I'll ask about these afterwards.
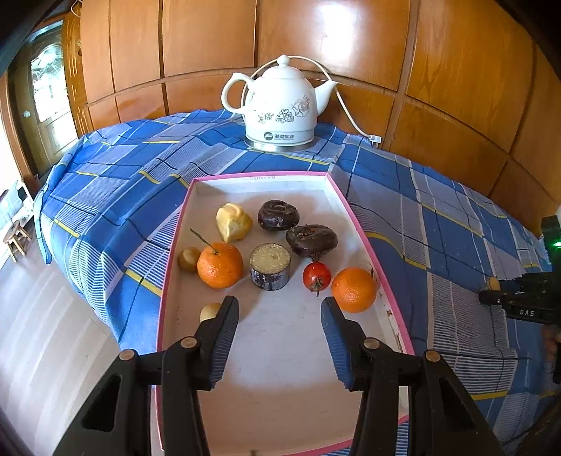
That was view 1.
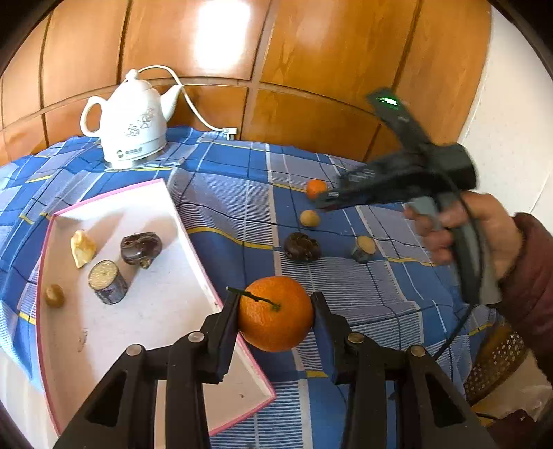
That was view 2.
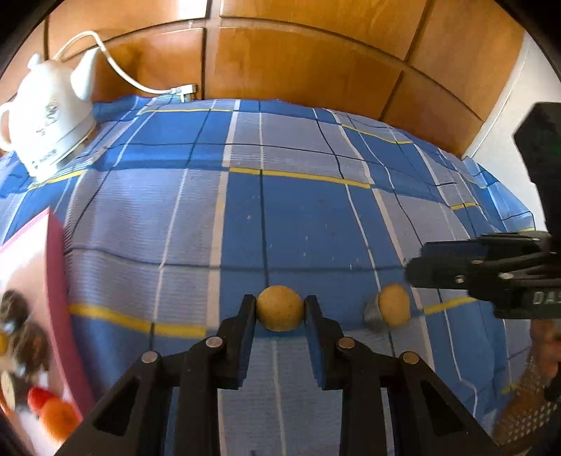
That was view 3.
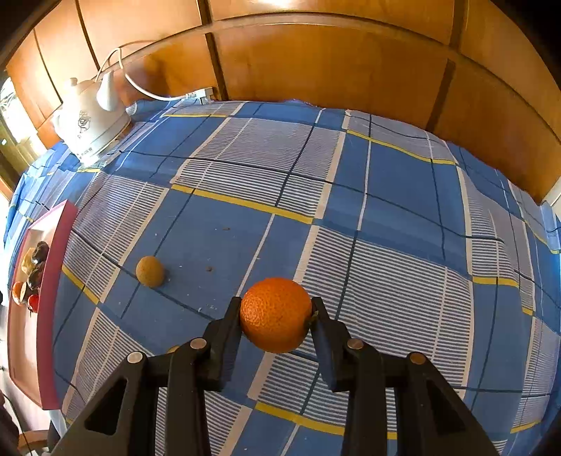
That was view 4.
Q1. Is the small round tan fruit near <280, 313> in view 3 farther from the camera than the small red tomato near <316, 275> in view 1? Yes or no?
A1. No.

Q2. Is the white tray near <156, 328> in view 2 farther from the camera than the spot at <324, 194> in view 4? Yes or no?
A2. No.

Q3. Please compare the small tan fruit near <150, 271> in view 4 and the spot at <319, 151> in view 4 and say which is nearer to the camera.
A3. small tan fruit near <150, 271> in view 4

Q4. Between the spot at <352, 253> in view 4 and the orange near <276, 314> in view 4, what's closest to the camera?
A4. orange near <276, 314> in view 4

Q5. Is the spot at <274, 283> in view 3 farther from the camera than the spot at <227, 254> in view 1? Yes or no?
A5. No.

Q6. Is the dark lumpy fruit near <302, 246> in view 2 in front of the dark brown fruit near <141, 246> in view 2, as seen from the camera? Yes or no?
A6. No.

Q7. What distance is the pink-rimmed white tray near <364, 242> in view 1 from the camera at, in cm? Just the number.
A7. 20.3

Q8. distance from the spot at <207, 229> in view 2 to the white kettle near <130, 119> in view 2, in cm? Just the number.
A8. 27.8

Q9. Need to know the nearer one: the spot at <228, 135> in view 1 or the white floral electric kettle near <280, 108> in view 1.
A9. white floral electric kettle near <280, 108> in view 1

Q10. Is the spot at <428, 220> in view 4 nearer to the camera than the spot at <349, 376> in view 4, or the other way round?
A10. spot at <349, 376> in view 4

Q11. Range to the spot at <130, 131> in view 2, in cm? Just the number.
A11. 28.4

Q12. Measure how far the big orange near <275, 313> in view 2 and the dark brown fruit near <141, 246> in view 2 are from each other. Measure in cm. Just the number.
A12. 15.6

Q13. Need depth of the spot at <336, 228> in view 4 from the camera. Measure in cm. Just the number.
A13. 18.3

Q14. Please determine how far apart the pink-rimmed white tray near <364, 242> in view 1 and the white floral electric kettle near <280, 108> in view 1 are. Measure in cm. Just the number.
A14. 28.3

